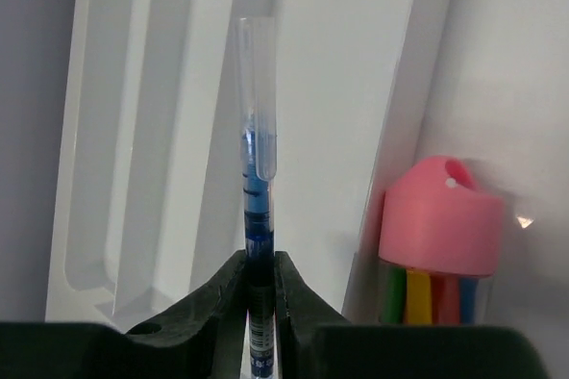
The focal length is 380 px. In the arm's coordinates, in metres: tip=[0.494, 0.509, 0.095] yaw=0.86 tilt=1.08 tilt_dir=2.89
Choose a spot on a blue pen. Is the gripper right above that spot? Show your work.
Blue pen: pixel (261, 147)
Going straight down, the gripper lands at: (337, 252)
Offset right in the picture ≈ 0.024 m (measured parallel to the ground, though from here the point appears left of the landing spot)
Offset up in the picture ≈ 0.036 m
Picture right, in the arm's axes = (cos(yaw), sin(yaw)) = (cos(0.86), sin(0.86)) = (0.652, 0.758)
Picture up, in the arm's axes = (-sin(yaw), cos(yaw)) = (-0.758, 0.652)
Move = offset right × picture right + offset up × picture up = 0.024 × (0.652, 0.758) + 0.036 × (-0.758, 0.652) = (-0.012, 0.042) m
New position = tip + move = (0.494, 0.509) + (-0.012, 0.042) = (0.482, 0.551) m
Distance to move = √((-0.012)² + 0.042²) = 0.044 m
Lined up (within 0.02 m)? 0.044 ≥ 0.02, so no
